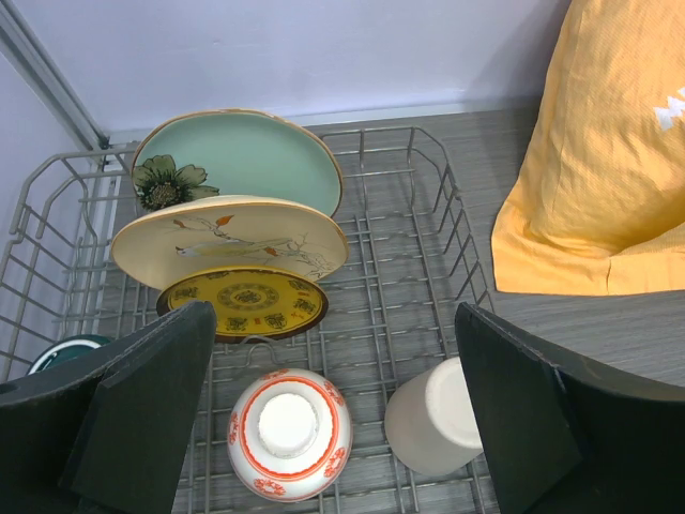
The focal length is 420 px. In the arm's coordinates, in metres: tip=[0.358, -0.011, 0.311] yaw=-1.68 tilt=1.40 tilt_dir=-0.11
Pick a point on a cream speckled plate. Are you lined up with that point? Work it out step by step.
Cream speckled plate: at (177, 241)
Going straight down, the gripper lands at: (341, 420)
Gap right in the picture ~ -0.139 m
Gap up in the picture ~ 0.135 m
Picture right, in the arm's axes = (cos(yaw), sin(yaw)) = (cos(-1.68), sin(-1.68)) = (-0.109, -0.994)
Picture up, in the arm's axes = (-sin(yaw), cos(yaw)) = (0.994, -0.109)
Move = gap right * picture right + gap up * picture up = -0.139 * (-0.109, -0.994) + 0.135 * (0.994, -0.109) = (0.149, 0.123) m
Target = tip + move = (0.358, -0.011) + (0.149, 0.123) = (0.507, 0.112) m
Distance to move = sqrt(0.149**2 + 0.123**2) = 0.193 m
Lined up (within 0.02 m)? 0.193 >= 0.02, so no
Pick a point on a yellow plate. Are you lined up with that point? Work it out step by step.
Yellow plate: at (270, 302)
Going straight down, the gripper lands at: (341, 420)
Gap right in the picture ~ -0.066 m
Gap up in the picture ~ 0.104 m
Picture right, in the arm's axes = (cos(yaw), sin(yaw)) = (cos(-1.68), sin(-1.68)) = (-0.109, -0.994)
Picture up, in the arm's axes = (-sin(yaw), cos(yaw)) = (0.994, -0.109)
Move = gap right * picture right + gap up * picture up = -0.066 * (-0.109, -0.994) + 0.104 * (0.994, -0.109) = (0.111, 0.054) m
Target = tip + move = (0.358, -0.011) + (0.111, 0.054) = (0.469, 0.043) m
Distance to move = sqrt(0.111**2 + 0.054**2) = 0.123 m
Lined up (within 0.02 m)? 0.123 >= 0.02, so no
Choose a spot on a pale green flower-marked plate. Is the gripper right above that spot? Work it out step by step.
Pale green flower-marked plate: at (206, 154)
Going straight down, the gripper lands at: (341, 420)
Gap right in the picture ~ -0.119 m
Gap up in the picture ~ 0.213 m
Picture right, in the arm's axes = (cos(yaw), sin(yaw)) = (cos(-1.68), sin(-1.68)) = (-0.109, -0.994)
Picture up, in the arm's axes = (-sin(yaw), cos(yaw)) = (0.994, -0.109)
Move = gap right * picture right + gap up * picture up = -0.119 * (-0.109, -0.994) + 0.213 * (0.994, -0.109) = (0.225, 0.095) m
Target = tip + move = (0.358, -0.011) + (0.225, 0.095) = (0.583, 0.084) m
Distance to move = sqrt(0.225**2 + 0.095**2) = 0.244 m
Lined up (within 0.02 m)? 0.244 >= 0.02, so no
